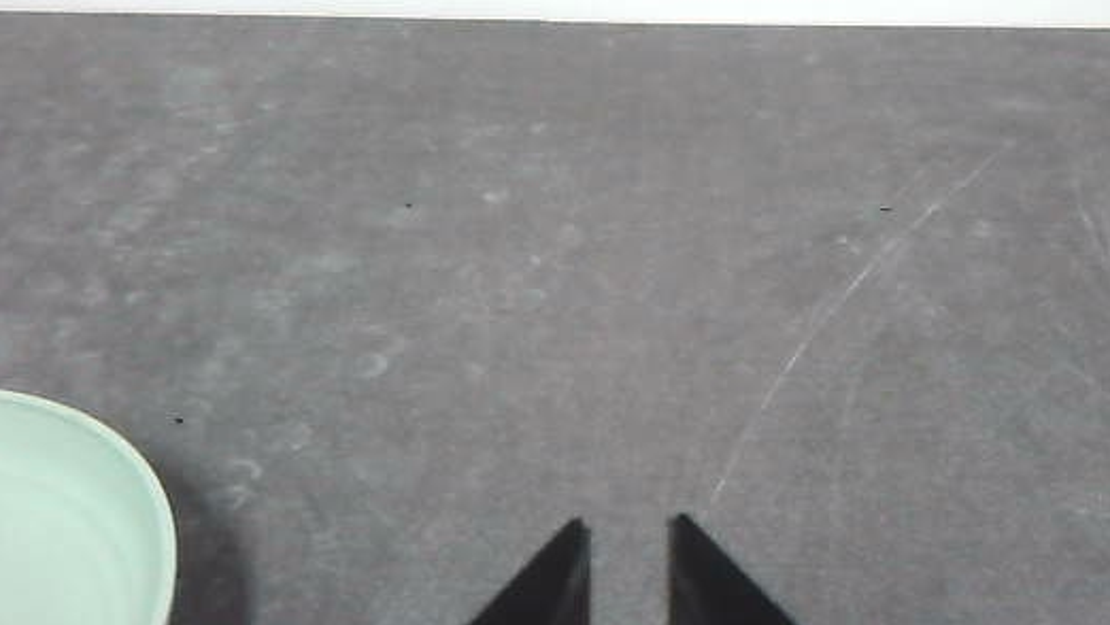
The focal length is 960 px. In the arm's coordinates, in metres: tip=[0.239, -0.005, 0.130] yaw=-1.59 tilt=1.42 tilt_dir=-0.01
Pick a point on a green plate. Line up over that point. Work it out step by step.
Green plate: at (24, 600)
Where the gripper would land: below the image
Gap right in the image: about -0.162 m
Gap up in the image: about 0.092 m
Image right, in the arm's axes = (cos(yaw), sin(yaw)) = (cos(-1.59), sin(-1.59)) = (-0.019, -1.000)
Image up, in the arm's axes = (-sin(yaw), cos(yaw)) = (1.000, -0.019)
Move = gap right * image right + gap up * image up = -0.162 * (-0.019, -1.000) + 0.092 * (1.000, -0.019) = (0.095, 0.160) m
New position = tip + move = (0.239, -0.005) + (0.095, 0.160) = (0.334, 0.155) m
Distance to move = sqrt(0.095^2 + 0.160^2) = 0.186 m
Lined up before moving (within 0.02 m)? 0.186 >= 0.02, so no
